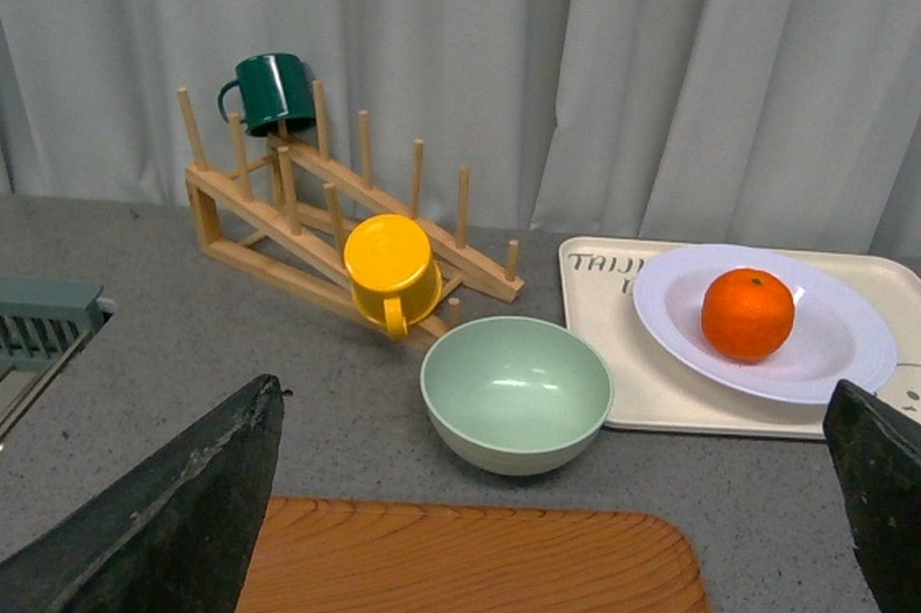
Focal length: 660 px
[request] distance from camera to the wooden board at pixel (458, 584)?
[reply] 37.6 centimeters.
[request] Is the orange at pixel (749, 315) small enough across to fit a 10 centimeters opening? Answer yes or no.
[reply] Yes.
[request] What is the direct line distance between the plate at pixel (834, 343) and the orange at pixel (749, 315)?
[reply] 13.3 centimeters.
